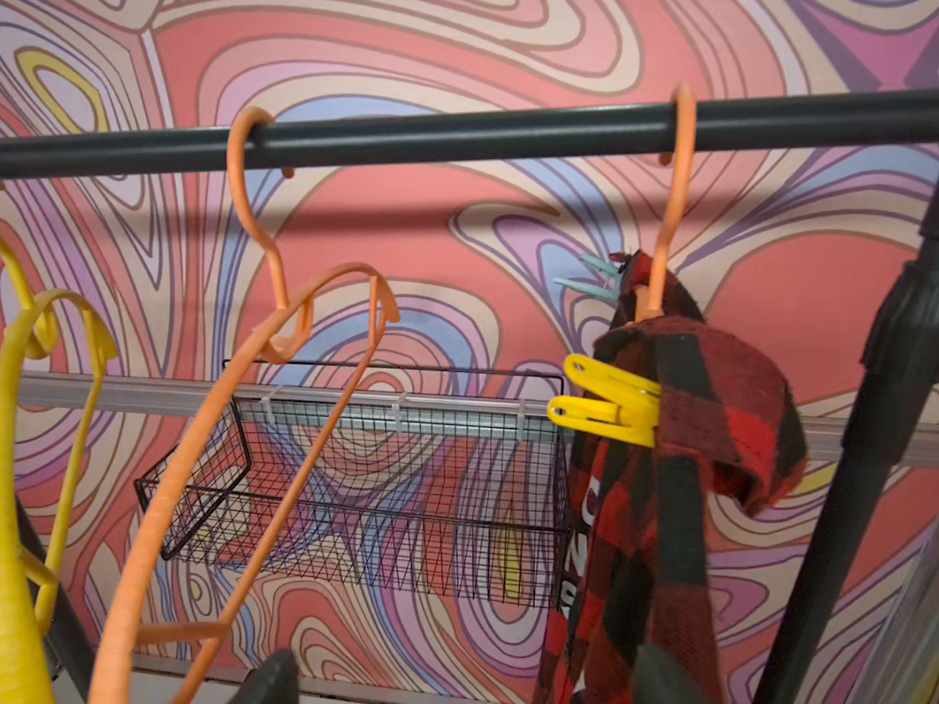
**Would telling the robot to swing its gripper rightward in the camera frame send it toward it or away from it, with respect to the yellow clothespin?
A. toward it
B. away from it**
A

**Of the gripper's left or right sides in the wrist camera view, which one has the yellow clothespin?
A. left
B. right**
B

